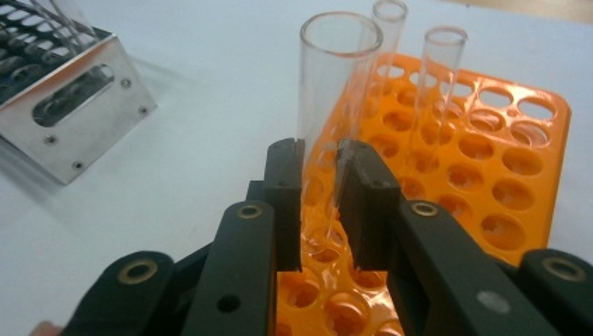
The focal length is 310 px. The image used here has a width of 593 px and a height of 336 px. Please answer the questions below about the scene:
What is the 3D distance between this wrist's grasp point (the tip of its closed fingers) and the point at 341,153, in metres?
0.033

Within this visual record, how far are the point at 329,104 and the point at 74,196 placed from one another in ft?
0.800

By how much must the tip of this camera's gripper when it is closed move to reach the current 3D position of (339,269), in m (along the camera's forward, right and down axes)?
(0.022, 0.010, 0.038)

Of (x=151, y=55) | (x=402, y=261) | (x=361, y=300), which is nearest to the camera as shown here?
(x=402, y=261)

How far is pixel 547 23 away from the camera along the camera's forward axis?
12.05 inches

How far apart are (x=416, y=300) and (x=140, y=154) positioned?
0.245 m

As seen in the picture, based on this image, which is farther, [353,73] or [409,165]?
[409,165]

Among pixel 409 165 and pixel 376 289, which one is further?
pixel 409 165

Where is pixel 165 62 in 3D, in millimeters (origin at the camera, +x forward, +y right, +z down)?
(329, -142, -115)

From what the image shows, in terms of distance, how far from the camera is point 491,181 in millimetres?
151

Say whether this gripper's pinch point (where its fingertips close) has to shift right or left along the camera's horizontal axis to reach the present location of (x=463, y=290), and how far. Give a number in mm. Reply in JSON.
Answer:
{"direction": "right", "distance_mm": 19}

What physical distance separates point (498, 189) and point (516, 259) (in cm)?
3.8

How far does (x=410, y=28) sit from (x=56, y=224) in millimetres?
367

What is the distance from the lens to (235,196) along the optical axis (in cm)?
21.9

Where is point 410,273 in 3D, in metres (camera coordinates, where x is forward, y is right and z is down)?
(0.071, 0.027, 0.025)

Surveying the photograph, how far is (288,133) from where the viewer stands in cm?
25.0

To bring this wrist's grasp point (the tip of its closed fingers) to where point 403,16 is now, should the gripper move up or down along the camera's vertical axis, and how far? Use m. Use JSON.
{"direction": "up", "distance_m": 0.072}

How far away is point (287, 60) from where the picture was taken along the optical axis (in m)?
0.310

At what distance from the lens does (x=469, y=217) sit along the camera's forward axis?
143mm

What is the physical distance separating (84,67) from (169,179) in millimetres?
101

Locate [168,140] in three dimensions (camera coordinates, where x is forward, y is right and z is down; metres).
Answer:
(0.259, -0.109, -0.023)

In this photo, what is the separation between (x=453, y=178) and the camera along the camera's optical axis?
158 mm

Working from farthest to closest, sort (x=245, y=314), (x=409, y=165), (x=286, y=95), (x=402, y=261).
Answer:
(x=286, y=95) > (x=409, y=165) > (x=402, y=261) > (x=245, y=314)

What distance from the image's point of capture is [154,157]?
0.249 m

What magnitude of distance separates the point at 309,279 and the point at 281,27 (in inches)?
11.90

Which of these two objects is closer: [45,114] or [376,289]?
[376,289]

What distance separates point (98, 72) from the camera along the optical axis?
0.233 metres
